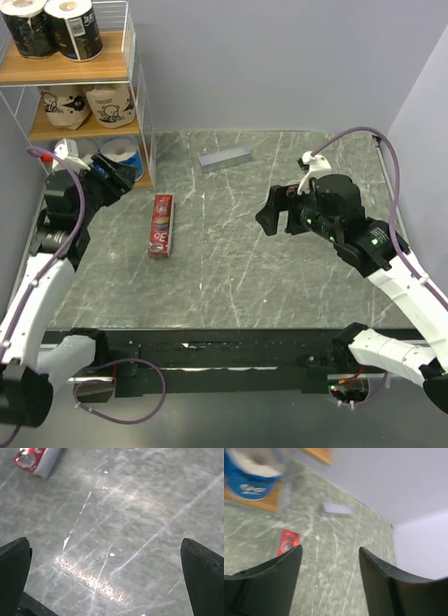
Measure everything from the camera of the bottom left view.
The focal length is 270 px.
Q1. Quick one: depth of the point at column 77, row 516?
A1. 18.3 inches.

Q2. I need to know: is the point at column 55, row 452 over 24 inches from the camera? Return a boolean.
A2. False

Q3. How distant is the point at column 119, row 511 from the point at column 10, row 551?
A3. 12.8 inches.

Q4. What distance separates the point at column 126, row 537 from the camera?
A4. 17.0 inches.

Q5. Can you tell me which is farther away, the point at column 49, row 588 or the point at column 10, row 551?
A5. The point at column 49, row 588.

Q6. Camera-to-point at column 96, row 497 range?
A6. 18.0 inches.

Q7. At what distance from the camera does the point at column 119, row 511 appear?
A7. 17.4 inches.

